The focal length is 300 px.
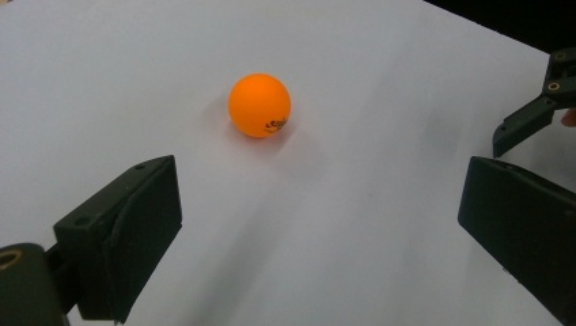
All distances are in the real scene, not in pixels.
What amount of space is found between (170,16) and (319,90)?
5.61 inches

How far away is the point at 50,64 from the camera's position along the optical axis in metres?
0.204

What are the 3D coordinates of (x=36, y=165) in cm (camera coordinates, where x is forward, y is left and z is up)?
(16.6, 14.4, -0.1)

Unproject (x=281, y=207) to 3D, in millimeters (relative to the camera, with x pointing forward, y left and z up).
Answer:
(179, 4, -27)

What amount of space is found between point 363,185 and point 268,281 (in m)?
0.088

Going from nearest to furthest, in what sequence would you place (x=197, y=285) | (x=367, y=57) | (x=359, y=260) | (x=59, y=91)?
(x=197, y=285) → (x=359, y=260) → (x=59, y=91) → (x=367, y=57)

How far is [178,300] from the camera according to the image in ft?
0.472

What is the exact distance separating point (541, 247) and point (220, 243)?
0.136 meters

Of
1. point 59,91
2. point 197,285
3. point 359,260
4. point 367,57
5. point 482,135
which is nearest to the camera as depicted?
point 197,285

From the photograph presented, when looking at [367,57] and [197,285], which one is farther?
[367,57]

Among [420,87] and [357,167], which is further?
[420,87]

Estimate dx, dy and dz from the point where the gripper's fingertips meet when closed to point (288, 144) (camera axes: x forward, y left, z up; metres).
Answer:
(0.092, 0.010, 0.015)

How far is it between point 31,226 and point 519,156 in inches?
13.00

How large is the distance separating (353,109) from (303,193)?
3.42 inches

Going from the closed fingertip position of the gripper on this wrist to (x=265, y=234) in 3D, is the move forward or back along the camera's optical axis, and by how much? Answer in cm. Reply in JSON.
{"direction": "forward", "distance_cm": 5.7}

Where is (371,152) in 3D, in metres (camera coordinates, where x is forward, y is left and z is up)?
(0.212, -0.060, 0.008)

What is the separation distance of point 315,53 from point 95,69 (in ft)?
0.559

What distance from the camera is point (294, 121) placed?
0.704 feet

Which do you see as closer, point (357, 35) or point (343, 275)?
point (343, 275)

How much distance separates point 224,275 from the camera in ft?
0.503

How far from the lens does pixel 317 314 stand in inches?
5.97

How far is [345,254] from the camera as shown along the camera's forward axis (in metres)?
0.171

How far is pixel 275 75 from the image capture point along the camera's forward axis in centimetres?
23.5

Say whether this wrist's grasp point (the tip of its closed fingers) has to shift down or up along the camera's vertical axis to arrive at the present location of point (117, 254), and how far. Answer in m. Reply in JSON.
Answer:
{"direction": "down", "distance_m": 0.018}

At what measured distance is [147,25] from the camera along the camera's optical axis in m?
0.239

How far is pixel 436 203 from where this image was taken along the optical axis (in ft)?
0.656

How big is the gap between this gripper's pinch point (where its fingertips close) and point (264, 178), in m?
0.080
